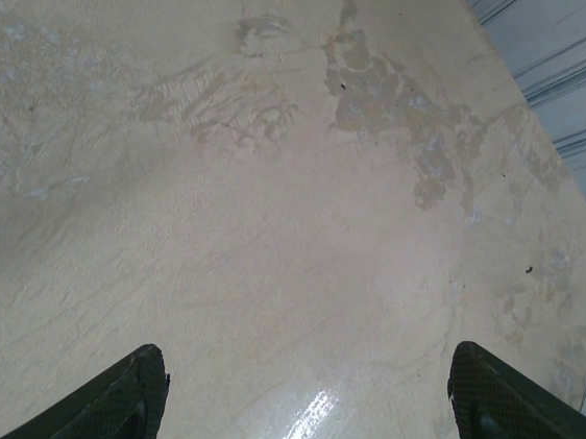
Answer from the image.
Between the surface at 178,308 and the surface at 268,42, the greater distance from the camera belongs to the surface at 268,42.
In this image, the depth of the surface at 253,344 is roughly 21.3 centimeters.
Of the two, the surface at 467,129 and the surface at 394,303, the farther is the surface at 467,129.
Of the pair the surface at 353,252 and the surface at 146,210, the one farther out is the surface at 353,252.
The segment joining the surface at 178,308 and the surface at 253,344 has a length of 4.4 centimeters.
